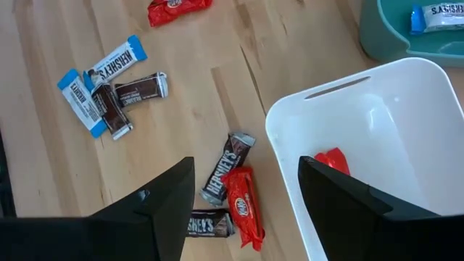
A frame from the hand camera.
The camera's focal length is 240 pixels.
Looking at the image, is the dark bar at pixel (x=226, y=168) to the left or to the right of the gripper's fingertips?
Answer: left
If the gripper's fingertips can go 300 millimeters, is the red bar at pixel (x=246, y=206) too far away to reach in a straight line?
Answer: no
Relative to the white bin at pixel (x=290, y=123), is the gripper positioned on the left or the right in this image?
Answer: left
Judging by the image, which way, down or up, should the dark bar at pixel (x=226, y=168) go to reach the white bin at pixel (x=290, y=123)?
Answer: up
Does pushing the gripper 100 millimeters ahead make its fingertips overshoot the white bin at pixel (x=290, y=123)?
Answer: no
